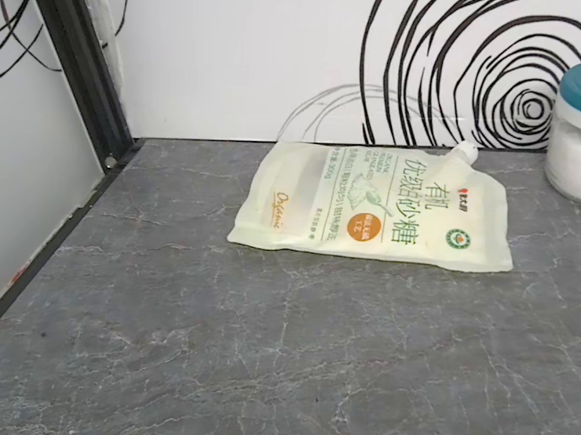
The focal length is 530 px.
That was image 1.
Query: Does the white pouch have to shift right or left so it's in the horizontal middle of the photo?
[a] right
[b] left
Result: b
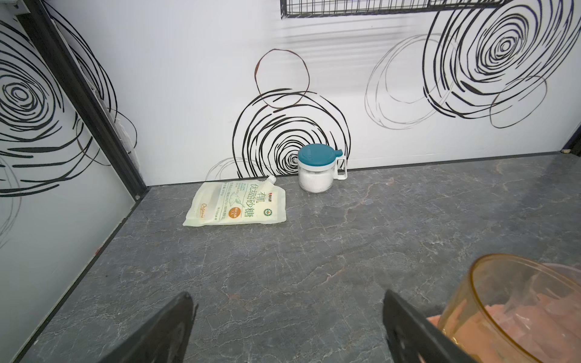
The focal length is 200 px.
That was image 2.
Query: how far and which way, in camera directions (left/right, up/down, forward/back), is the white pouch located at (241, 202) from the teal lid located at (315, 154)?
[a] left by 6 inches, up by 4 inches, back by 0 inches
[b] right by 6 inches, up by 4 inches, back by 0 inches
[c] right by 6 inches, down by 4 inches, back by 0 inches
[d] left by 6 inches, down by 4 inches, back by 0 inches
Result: d
